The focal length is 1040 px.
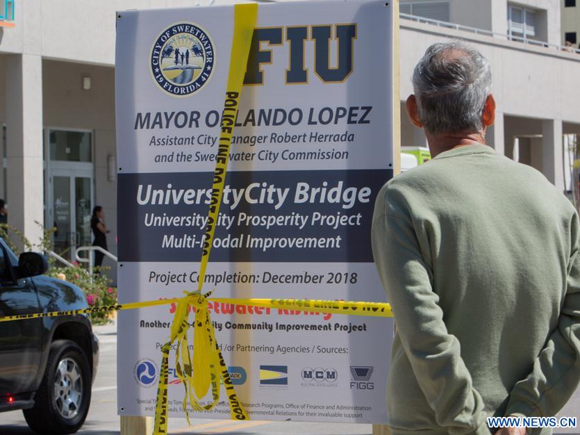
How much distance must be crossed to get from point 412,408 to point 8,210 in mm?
18857

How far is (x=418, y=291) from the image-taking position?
273cm

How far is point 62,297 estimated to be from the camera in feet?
28.8

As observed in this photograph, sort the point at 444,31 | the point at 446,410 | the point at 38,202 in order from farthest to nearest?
1. the point at 444,31
2. the point at 38,202
3. the point at 446,410

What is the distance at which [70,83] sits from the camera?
25571mm

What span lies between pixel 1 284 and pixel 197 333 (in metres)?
3.61

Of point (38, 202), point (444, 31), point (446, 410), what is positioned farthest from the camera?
point (444, 31)

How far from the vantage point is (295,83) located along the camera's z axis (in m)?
4.81

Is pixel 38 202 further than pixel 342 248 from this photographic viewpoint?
Yes

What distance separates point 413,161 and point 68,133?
964cm

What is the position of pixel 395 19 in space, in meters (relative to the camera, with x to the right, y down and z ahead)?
(0.48, -0.90, 4.71)

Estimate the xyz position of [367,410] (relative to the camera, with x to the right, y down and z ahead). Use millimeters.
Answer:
(354, 877, 4723)

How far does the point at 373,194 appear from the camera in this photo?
472cm

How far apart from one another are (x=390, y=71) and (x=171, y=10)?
1.10 metres

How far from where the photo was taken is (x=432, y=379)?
269cm

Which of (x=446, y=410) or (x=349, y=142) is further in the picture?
(x=349, y=142)

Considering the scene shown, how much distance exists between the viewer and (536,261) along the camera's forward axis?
285 cm

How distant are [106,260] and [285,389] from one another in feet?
71.8

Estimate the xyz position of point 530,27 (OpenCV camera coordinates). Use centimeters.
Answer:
(970, -767, 4190)

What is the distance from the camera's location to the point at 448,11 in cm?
4007

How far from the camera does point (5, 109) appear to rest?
78.9 ft

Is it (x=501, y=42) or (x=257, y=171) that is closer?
(x=257, y=171)

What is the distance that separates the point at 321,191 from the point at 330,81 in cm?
51
